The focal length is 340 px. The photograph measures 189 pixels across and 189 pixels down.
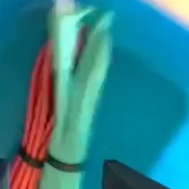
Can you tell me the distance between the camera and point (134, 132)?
0.620 feet

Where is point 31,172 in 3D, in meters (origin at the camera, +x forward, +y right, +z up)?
(0.166, -0.032, -0.040)

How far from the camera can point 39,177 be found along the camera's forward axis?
168mm

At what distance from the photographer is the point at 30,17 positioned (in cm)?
16.8

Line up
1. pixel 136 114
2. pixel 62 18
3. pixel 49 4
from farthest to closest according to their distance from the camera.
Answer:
pixel 136 114
pixel 49 4
pixel 62 18

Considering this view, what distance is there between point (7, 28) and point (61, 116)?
5.2 cm

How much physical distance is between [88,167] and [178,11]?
0.09 meters

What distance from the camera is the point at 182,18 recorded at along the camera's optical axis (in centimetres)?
18.4

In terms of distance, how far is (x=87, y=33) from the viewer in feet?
0.50

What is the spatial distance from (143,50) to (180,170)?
7.1 cm

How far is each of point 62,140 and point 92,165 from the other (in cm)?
3.5

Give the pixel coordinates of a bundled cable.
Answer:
[55, 139]

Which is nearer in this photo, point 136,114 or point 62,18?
point 62,18

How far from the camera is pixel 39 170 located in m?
0.17

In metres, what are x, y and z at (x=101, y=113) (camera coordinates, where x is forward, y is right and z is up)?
(0.183, 0.003, -0.010)

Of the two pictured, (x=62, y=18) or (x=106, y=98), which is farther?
(x=106, y=98)

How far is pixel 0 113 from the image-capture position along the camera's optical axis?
17.3 centimetres

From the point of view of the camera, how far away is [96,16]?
0.512ft
